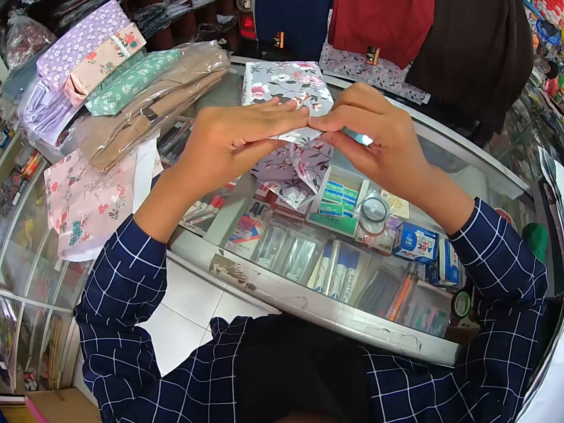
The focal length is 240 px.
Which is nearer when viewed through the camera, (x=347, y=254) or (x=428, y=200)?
(x=428, y=200)

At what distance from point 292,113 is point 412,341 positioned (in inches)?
10.12

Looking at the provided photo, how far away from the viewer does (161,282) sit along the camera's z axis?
0.232 m

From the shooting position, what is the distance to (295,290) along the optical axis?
0.221 meters

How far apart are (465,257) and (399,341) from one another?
11.0cm

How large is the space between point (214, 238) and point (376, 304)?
32.9 centimetres

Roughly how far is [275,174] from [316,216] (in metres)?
0.219

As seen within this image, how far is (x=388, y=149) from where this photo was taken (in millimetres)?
161

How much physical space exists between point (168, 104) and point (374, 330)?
401 mm

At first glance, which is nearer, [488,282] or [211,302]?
[488,282]

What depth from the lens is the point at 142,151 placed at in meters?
0.296

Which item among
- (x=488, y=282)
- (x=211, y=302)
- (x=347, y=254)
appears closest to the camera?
(x=488, y=282)

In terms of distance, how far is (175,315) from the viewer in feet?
4.230

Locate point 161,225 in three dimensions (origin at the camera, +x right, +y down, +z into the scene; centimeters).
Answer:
(-11.7, 1.3, 21.0)

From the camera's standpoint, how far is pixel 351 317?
0.208 metres

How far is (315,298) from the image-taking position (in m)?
0.218

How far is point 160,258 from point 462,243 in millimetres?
305

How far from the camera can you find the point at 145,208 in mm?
210

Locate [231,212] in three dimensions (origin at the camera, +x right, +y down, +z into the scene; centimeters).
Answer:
(-5.8, 0.1, 27.0)

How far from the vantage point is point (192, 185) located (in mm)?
204

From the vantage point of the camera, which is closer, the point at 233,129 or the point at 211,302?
the point at 233,129

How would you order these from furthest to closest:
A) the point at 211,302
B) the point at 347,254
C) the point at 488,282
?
1. the point at 211,302
2. the point at 347,254
3. the point at 488,282

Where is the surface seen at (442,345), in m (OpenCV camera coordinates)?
(0.179, 0.147, 0.186)
